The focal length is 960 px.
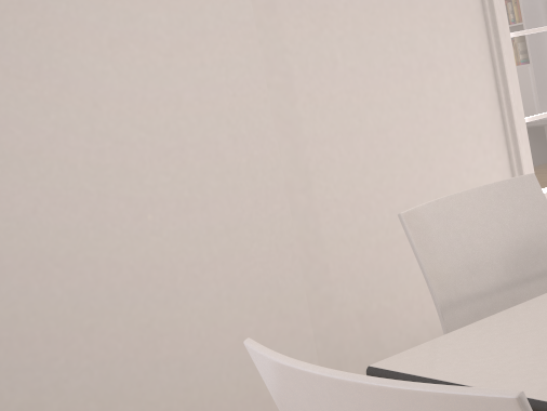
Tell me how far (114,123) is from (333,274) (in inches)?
47.9

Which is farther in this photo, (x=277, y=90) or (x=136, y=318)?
(x=277, y=90)

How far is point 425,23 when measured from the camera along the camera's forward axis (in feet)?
13.9

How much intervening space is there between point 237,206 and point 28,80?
34.8 inches

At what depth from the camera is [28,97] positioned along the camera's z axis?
296 centimetres

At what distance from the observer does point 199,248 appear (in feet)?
10.9

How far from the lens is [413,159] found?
418 cm

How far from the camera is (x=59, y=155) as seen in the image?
3.02m

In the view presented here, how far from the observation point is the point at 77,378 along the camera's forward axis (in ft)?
10.0

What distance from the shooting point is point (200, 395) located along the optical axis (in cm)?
332

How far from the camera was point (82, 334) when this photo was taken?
3066 millimetres

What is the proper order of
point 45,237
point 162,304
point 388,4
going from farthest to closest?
1. point 388,4
2. point 162,304
3. point 45,237

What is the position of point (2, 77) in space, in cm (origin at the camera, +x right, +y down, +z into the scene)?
(-84, -40, 291)

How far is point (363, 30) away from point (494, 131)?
0.87 m

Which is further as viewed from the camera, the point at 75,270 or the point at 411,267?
the point at 411,267

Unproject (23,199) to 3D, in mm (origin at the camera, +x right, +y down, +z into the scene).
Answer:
(-782, -18, 2949)

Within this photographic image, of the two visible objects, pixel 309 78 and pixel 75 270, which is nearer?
pixel 75 270

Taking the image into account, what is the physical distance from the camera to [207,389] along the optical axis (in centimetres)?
334

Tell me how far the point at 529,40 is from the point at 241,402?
2.38 meters

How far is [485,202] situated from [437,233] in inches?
8.0

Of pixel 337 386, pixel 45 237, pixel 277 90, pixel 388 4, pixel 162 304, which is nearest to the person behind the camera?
pixel 337 386

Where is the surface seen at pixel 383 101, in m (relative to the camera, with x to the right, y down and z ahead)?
(0.46, -0.44, 4.08)

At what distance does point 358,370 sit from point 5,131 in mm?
1819
